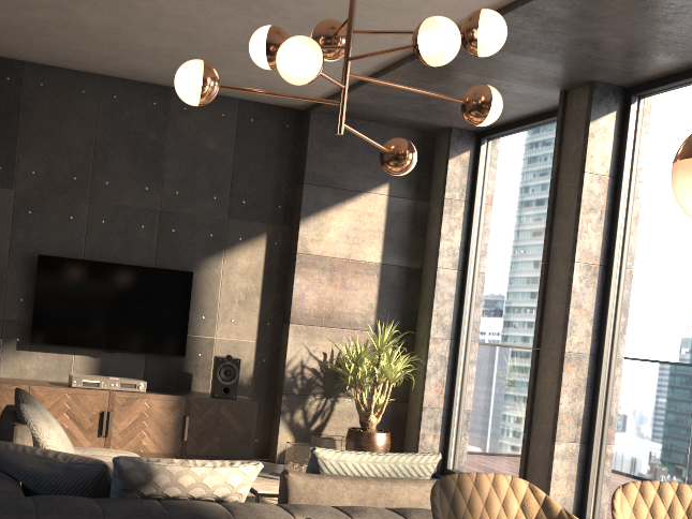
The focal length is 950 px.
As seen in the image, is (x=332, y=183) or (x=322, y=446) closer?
(x=322, y=446)

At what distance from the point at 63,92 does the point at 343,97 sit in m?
4.10

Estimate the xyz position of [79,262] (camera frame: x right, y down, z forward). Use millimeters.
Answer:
(-2129, 17, 7480)

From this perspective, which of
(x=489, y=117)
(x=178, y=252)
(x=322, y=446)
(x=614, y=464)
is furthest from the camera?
(x=178, y=252)

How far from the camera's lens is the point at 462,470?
7.96 metres

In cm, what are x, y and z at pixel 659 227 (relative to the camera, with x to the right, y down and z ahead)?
(197, -19, 620)

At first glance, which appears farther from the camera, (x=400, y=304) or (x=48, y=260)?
(x=400, y=304)

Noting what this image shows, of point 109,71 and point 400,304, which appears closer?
point 109,71

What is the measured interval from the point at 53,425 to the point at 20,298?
11.9 feet

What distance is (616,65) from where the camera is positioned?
6.17m

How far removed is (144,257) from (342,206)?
176 cm

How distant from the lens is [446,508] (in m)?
2.70

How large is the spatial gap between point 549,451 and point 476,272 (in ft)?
6.94

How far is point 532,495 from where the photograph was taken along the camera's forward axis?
2.85m

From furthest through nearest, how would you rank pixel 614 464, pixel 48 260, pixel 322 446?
pixel 48 260, pixel 614 464, pixel 322 446

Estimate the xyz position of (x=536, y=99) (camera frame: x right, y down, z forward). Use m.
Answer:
(1.38, -1.15, 7.13)

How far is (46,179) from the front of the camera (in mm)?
7486

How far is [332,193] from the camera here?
8.21 m

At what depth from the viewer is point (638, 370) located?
617 centimetres

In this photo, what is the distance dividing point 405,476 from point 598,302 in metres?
3.33

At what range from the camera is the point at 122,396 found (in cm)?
715

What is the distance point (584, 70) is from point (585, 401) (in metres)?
2.17

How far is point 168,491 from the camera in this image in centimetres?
307
